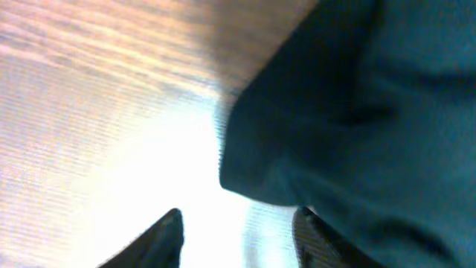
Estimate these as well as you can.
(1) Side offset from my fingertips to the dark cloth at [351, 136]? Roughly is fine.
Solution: right by 3 in
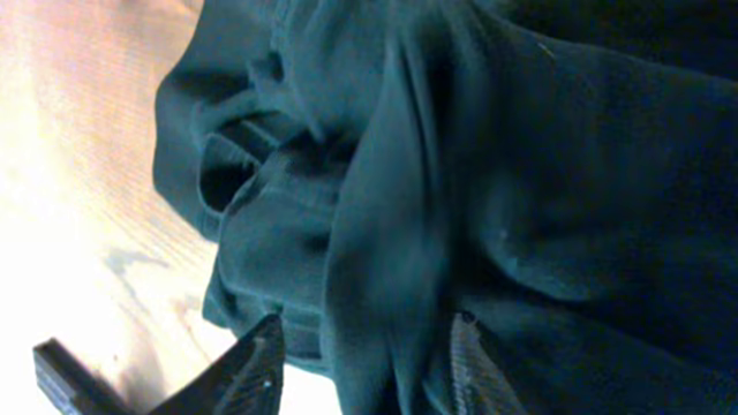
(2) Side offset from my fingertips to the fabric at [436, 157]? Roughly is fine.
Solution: right by 1 in
